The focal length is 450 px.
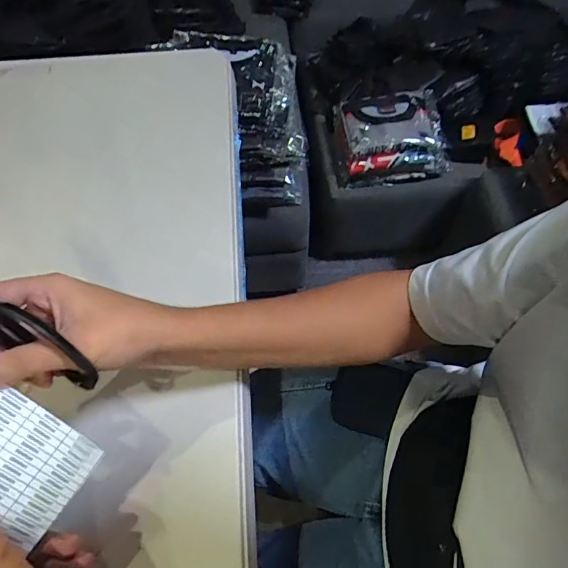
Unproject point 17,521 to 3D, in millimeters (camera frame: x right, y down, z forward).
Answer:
(-171, 151, 290)

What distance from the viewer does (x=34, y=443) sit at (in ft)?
0.991

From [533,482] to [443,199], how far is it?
35.85 inches

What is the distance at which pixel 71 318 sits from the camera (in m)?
0.320

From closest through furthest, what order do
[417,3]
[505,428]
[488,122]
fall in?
[505,428] → [488,122] → [417,3]

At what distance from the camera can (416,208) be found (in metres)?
1.172

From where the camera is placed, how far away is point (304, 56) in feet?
4.783

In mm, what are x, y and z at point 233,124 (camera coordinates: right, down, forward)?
(-70, -221, 632)

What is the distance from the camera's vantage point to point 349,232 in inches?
47.87

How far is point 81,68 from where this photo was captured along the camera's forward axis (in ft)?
2.038

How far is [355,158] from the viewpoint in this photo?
1069 millimetres

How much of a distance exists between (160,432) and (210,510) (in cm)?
8.2

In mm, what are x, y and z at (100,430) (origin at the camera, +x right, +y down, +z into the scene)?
(-169, 135, 418)

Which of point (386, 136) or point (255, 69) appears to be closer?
point (255, 69)

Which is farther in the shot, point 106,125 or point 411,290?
point 106,125

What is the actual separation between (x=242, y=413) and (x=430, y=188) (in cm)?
91.8

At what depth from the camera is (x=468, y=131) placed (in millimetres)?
1162

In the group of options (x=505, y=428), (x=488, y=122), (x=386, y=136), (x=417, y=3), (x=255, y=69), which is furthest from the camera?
(x=417, y=3)

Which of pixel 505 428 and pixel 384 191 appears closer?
pixel 505 428

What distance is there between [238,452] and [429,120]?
0.958 metres

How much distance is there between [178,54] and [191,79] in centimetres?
4.8

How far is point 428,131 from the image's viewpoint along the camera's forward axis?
1.096 meters

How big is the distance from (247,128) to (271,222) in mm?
229
